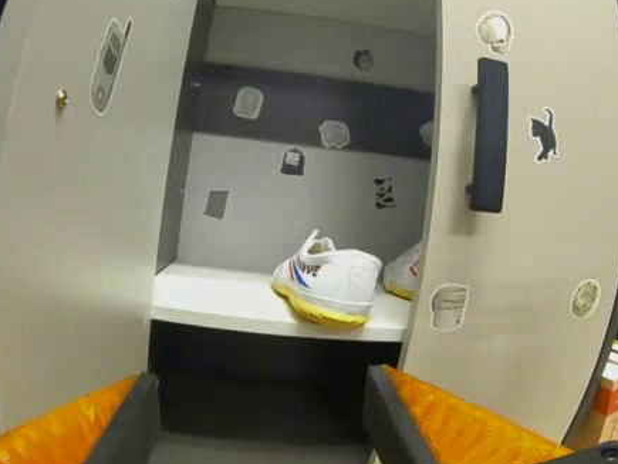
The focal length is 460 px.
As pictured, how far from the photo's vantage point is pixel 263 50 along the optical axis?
0.605m

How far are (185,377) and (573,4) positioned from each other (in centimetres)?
76.3

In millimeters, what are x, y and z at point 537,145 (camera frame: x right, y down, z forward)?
(232, -89, 410)

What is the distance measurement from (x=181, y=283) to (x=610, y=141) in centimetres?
52.0

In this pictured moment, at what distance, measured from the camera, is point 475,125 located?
0.391m

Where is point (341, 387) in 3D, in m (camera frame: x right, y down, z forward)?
(0.056, 0.278, 0.679)

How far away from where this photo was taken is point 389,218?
26.74 inches

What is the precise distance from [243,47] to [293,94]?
10.7 centimetres

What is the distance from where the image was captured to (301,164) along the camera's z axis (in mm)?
646

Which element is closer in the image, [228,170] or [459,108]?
[459,108]

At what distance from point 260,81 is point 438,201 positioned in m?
0.353

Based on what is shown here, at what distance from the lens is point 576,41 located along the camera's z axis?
1.315 feet

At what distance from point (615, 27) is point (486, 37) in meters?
0.211

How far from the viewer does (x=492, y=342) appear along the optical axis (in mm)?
443

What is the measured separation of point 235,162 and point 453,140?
1.111 ft

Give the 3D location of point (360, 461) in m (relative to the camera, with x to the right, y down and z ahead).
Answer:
(0.068, 0.313, 0.481)

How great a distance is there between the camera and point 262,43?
23.71 inches

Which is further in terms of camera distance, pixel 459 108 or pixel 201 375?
pixel 201 375

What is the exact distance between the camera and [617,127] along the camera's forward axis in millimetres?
426

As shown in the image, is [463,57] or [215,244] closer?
[463,57]

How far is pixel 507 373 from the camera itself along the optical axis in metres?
0.457
